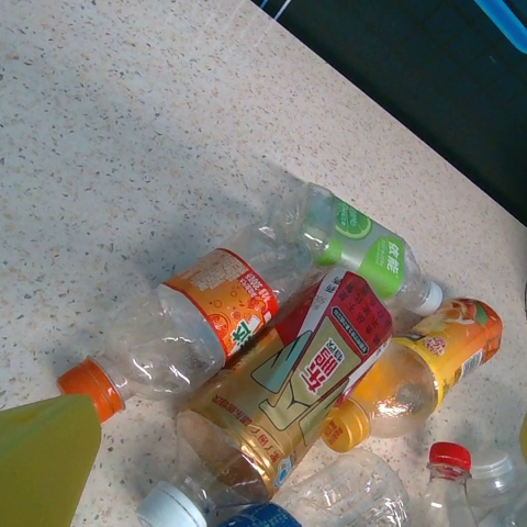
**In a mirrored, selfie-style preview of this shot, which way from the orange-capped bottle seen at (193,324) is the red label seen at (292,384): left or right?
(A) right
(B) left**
B

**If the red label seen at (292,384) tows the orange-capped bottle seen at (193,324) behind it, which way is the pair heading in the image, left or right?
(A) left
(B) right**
B

